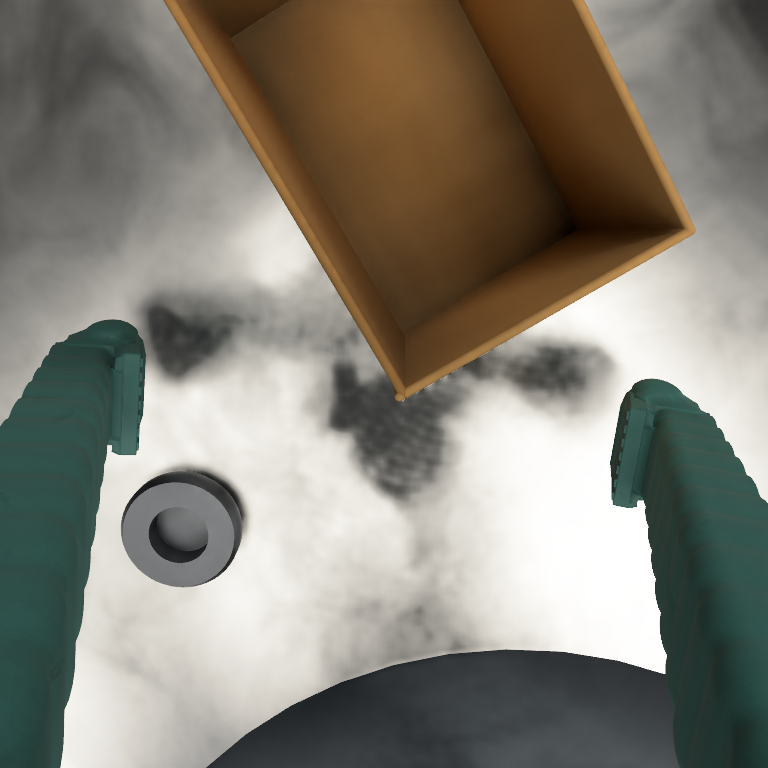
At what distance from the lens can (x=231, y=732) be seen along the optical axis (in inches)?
14.87

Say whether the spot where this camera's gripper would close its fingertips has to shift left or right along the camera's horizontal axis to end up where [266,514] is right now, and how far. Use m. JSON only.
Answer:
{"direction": "left", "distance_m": 0.056}

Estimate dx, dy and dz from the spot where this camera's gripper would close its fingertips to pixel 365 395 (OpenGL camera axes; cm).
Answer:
(-0.8, 0.3, -3.9)

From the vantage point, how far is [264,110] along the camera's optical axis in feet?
0.87

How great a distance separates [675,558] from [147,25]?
0.956ft

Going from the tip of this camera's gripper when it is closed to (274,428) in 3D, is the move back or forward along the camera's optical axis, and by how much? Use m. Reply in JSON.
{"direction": "forward", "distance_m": 0.042}

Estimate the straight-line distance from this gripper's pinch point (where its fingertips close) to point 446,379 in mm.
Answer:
49

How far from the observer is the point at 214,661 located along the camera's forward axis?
0.37 metres

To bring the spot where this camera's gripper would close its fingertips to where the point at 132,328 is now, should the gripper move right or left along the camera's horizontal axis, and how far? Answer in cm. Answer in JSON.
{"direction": "left", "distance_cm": 9.7}

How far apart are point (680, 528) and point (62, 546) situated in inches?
5.04

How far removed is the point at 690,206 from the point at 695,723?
26.1 cm

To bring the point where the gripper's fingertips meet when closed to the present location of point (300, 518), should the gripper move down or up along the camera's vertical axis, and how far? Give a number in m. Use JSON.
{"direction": "down", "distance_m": 0.056}

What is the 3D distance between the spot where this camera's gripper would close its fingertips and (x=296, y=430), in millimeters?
60

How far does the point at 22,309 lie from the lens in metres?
0.33

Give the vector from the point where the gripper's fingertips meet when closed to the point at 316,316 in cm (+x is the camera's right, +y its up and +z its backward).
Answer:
(-3.0, 4.0, -3.1)

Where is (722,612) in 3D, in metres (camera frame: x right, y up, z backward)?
(0.056, -0.038, -0.120)

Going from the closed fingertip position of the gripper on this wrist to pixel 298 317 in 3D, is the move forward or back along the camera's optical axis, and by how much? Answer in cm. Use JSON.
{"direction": "forward", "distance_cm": 3.1}

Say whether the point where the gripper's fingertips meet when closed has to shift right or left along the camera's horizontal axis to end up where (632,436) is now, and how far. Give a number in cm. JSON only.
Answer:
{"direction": "right", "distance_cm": 9.0}

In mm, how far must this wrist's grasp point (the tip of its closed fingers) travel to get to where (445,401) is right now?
49

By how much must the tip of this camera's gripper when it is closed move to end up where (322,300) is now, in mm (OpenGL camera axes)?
(-27, 47, -30)
